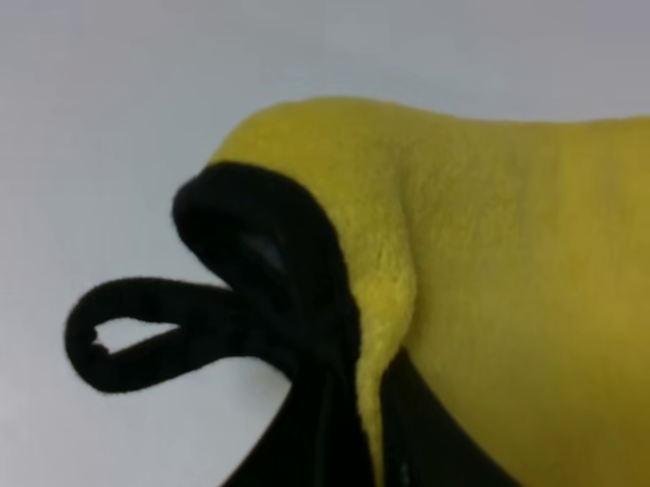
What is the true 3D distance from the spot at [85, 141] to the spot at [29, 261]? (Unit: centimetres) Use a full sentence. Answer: From the spot at [85, 141] to the spot at [29, 261] it is 4.8 cm.
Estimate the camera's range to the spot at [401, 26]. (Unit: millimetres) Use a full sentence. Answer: In this image, the depth of the spot at [401, 26] is roughly 278 mm.
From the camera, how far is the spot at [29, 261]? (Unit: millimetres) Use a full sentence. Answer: The spot at [29, 261] lies at roughly 211 mm from the camera.
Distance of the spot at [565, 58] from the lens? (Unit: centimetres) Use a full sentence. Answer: From where the picture was taken, the spot at [565, 58] is about 29.5 cm away.
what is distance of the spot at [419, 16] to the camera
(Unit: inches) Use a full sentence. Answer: Seen from the camera, the spot at [419, 16] lies at a depth of 11.2 in.
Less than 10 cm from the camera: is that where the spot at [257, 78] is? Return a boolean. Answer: False
